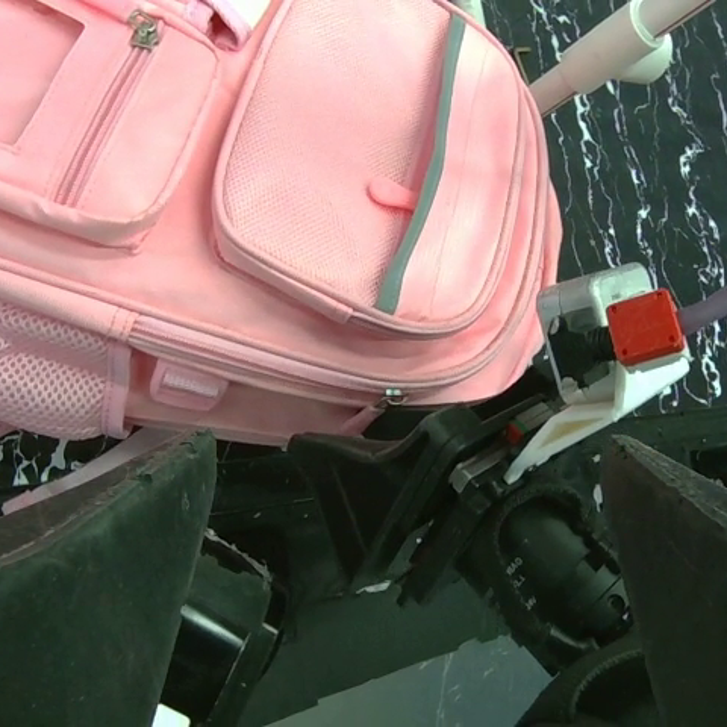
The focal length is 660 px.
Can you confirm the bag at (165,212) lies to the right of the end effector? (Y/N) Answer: N
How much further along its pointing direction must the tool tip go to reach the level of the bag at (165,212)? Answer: Around 149 mm
